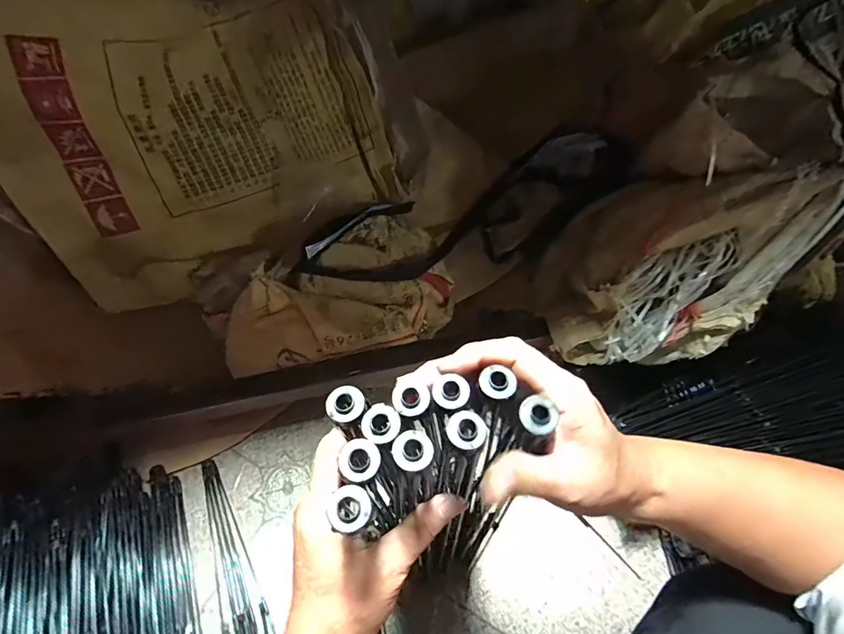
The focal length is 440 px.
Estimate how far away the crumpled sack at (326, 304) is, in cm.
67.6
